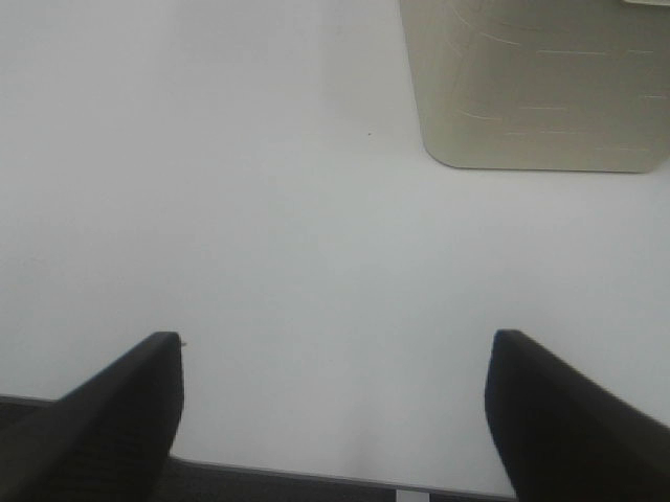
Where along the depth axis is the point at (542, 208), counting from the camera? ~42.2 cm.
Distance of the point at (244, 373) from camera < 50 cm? Yes.
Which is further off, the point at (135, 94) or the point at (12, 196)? The point at (135, 94).
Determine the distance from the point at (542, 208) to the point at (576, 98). ~9.1 cm.
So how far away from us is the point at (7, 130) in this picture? ~42.6 cm.
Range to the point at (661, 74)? ~35.2 cm.
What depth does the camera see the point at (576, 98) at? ~37.1 cm.
